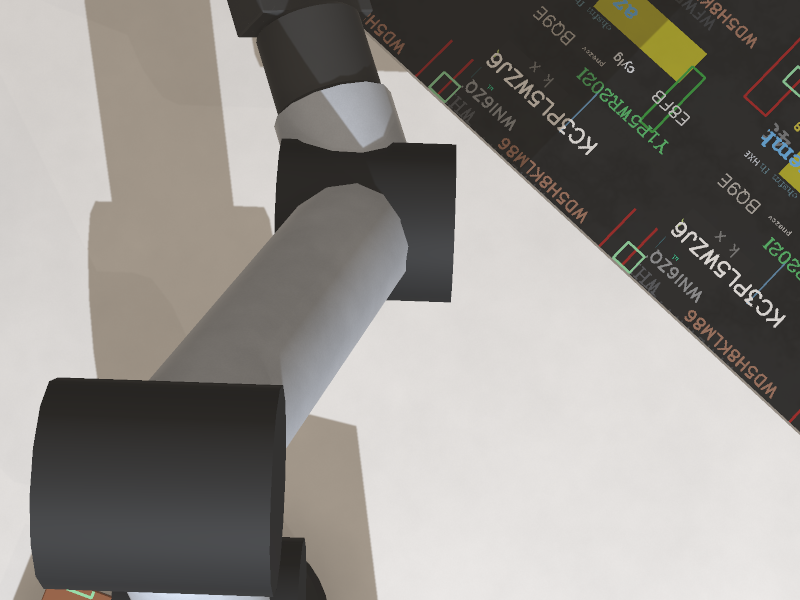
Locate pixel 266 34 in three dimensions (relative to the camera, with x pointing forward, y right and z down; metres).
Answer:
(1.085, -0.076, -0.152)

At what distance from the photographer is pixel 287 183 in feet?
3.395

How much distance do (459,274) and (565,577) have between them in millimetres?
207

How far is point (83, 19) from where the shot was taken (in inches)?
50.09

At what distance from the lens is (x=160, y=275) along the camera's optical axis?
1239 mm

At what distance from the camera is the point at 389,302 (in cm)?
123.6

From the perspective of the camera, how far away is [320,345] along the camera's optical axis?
90.7 cm

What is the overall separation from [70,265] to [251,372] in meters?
0.421

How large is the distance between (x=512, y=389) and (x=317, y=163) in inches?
10.01

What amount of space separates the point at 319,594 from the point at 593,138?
100.9 centimetres

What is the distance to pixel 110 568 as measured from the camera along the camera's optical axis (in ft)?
2.578

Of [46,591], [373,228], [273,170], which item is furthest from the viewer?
[273,170]

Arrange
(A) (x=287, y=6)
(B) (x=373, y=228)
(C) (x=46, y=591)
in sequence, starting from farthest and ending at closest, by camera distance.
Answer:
(C) (x=46, y=591) > (A) (x=287, y=6) > (B) (x=373, y=228)

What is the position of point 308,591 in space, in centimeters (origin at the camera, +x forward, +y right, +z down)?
(116.6, -5.6, 17.9)

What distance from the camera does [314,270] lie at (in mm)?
942

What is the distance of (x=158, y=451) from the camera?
77.5cm

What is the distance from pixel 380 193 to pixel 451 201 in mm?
39

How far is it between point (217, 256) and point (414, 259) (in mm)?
241

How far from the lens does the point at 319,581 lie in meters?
1.178

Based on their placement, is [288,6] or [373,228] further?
[288,6]

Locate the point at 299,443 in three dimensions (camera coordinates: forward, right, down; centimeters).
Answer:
(121.8, -6.4, 9.2)

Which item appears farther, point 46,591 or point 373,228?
point 46,591

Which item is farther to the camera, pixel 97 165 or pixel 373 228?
pixel 97 165
